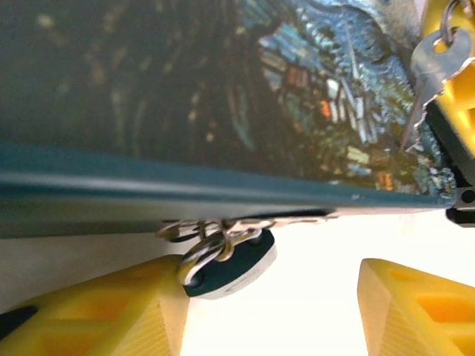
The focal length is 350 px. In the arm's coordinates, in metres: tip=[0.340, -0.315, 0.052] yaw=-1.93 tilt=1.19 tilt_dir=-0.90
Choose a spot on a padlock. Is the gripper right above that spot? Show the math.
Padlock: pixel (232, 258)
Where the gripper would land: (264, 274)
Gap right in the picture ≈ -0.008 m
Gap up in the picture ≈ 0.004 m
Picture right, in the arm's axes = (cos(yaw), sin(yaw)) = (cos(-1.93), sin(-1.93)) = (-0.352, -0.936)
Picture up, in the arm's axes = (-sin(yaw), cos(yaw)) = (0.936, -0.352)
Move = gap right · picture right + gap up · picture up = -0.008 · (-0.352, -0.936) + 0.004 · (0.936, -0.352) = (0.007, 0.006) m
Target = tip + move = (0.340, -0.315) + (0.007, 0.006) = (0.347, -0.309) m
Length of the move = √(0.007² + 0.006²) = 0.009 m
Lined up (within 0.02 m)? 0.009 < 0.02, so yes
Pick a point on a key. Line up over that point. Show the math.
Key: pixel (430, 78)
Where the gripper would land: (264, 274)
Gap right in the picture ≈ 0.002 m
Gap up in the picture ≈ 0.044 m
Picture right, in the arm's axes = (cos(yaw), sin(yaw)) = (cos(-1.93), sin(-1.93)) = (-0.352, -0.936)
Picture up, in the arm's axes = (-sin(yaw), cos(yaw)) = (0.936, -0.352)
Move = gap right · picture right + gap up · picture up = 0.002 · (-0.352, -0.936) + 0.044 · (0.936, -0.352) = (0.040, -0.017) m
Target = tip + move = (0.340, -0.315) + (0.040, -0.017) = (0.380, -0.332) m
Length of the move = √(0.040² + (-0.017)²) = 0.043 m
Lined up before the move (within 0.02 m)? 0.043 ≥ 0.02, so no
